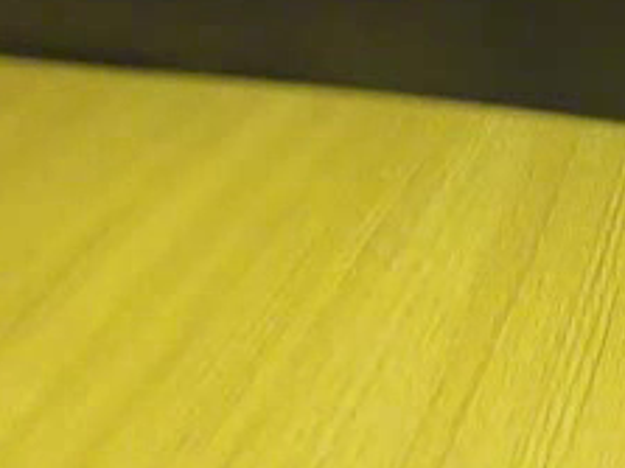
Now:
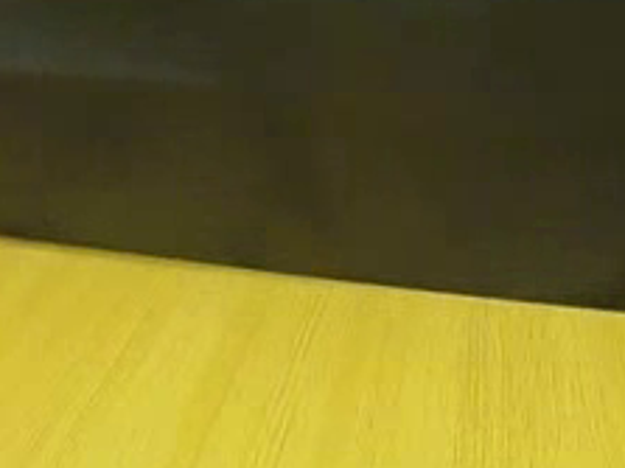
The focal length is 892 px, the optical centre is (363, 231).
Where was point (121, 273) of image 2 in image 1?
[396, 122]
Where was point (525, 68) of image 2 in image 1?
out of view
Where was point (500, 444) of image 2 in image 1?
out of view
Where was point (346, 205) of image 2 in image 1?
out of view
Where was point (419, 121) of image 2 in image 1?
out of view
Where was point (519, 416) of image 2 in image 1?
out of view
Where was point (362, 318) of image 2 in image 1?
out of view
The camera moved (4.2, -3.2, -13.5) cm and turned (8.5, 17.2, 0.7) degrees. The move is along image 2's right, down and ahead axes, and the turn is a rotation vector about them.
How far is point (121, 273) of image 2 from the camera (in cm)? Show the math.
Match in image 1: (396, 122)
Lens distortion: too large to triangulate
Depth ≈ 69.7 cm
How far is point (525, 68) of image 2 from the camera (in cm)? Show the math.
Match in image 1: out of view, so can't triangulate
Depth ≈ 56.0 cm
